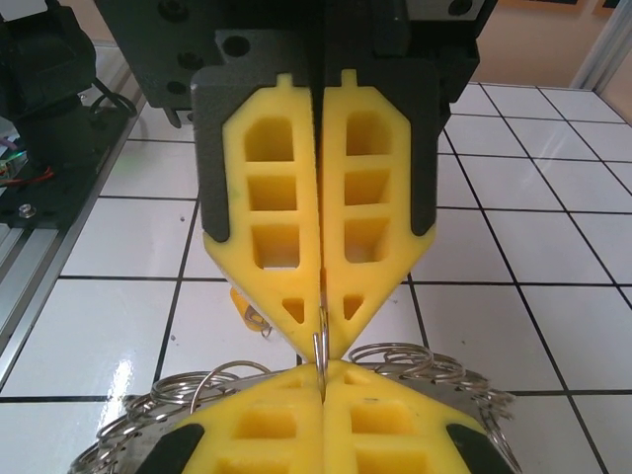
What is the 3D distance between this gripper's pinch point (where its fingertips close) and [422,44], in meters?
0.101

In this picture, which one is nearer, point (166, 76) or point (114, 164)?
point (166, 76)

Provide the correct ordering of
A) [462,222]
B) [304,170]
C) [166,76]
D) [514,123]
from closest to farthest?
[304,170] → [166,76] → [462,222] → [514,123]

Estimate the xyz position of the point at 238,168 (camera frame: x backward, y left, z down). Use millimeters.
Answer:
(-85, 17, -16)

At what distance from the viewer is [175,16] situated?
0.091 m

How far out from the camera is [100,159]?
41.5 cm

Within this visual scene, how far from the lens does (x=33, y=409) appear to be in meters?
0.250

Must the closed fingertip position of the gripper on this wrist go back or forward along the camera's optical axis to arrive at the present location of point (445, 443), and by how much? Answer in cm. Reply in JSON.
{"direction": "back", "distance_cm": 3.5}

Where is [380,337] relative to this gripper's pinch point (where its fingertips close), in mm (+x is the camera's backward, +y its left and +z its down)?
(-214, -49, 41)

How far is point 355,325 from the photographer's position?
0.287 feet

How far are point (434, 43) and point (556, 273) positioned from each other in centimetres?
33.0

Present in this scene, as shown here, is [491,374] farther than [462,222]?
No

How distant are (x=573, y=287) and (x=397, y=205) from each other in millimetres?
352

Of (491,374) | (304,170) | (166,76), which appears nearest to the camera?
(304,170)

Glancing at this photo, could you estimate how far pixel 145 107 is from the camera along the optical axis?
1.647ft

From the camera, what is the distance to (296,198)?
0.086 metres

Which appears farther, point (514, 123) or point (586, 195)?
point (514, 123)

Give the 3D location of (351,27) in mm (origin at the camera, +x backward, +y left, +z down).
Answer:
(-86, -8, -47)

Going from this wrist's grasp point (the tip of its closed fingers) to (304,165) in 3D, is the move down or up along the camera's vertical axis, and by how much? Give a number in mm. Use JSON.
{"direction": "up", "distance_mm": 51}

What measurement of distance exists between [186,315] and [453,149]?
0.380m

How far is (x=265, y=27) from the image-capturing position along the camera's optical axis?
0.092 m

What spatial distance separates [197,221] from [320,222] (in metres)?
0.309

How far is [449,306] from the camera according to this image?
332 mm

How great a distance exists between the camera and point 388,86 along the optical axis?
0.087 meters

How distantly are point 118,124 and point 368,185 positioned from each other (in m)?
0.462

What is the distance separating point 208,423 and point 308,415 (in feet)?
0.055

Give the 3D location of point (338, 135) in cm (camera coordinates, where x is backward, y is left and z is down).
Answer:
(-8.6, -0.5, -2.3)
